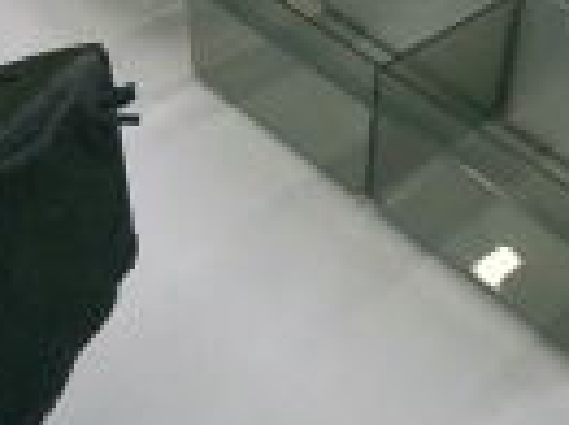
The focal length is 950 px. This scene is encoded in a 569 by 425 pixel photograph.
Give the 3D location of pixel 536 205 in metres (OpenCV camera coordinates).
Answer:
(0.045, -0.001, 0.163)

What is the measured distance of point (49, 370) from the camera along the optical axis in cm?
8.5

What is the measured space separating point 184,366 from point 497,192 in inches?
2.65

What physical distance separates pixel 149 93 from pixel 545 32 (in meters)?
0.099

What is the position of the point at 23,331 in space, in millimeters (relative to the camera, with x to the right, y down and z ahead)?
(-20, 9, 80)

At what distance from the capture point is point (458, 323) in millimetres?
194

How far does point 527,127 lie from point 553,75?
0.061 feet

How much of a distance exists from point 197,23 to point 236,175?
0.039 metres

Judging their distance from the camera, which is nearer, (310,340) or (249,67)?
(310,340)

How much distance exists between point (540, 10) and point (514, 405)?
8.7 cm

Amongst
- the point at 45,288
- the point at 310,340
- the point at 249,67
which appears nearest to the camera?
the point at 45,288

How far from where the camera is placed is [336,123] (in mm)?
207

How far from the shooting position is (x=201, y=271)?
0.203 m

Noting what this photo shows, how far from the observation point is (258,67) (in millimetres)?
221

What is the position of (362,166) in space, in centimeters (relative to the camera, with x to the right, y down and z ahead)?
(1.8, -1.0, 20.9)

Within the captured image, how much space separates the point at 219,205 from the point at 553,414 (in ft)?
0.281

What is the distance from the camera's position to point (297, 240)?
0.209 m

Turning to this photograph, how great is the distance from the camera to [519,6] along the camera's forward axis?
207mm

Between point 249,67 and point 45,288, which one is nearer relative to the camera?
point 45,288

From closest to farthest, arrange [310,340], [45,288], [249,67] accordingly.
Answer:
[45,288], [310,340], [249,67]

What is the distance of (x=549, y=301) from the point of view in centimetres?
18.4

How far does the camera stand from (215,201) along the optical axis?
0.217m
